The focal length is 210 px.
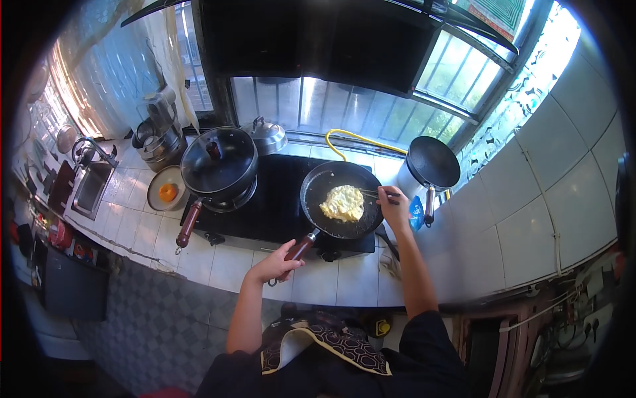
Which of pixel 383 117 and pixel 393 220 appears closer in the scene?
pixel 393 220

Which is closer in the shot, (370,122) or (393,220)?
(393,220)

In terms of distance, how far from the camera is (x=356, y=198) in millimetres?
698

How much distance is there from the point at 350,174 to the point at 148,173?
1.014 metres

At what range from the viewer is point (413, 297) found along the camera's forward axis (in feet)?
1.245

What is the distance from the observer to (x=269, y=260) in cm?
44.0

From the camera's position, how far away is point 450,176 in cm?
72.0

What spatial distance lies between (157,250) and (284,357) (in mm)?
721

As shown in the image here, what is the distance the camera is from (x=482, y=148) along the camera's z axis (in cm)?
66.8

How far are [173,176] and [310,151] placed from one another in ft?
2.101

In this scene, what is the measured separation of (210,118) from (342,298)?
1006 mm

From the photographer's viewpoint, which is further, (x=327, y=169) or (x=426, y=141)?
(x=426, y=141)

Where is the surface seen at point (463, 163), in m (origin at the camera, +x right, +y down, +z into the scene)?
(0.693, -0.203, 0.811)

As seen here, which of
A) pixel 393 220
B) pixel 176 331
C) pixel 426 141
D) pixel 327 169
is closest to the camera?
pixel 393 220

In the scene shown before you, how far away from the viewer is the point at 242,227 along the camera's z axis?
2.285 ft

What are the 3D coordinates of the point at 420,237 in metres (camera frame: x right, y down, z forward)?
(0.360, 0.118, 0.676)

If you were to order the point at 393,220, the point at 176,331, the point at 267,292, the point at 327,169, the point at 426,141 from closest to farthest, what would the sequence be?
the point at 393,220 → the point at 267,292 → the point at 327,169 → the point at 426,141 → the point at 176,331

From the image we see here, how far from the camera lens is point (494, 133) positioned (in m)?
0.585

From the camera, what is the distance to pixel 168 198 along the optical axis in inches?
26.26

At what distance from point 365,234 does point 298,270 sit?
25.6 cm

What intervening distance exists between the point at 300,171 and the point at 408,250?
496 mm

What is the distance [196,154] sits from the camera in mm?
670

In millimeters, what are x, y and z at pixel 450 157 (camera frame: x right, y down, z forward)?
(558, -204, 744)
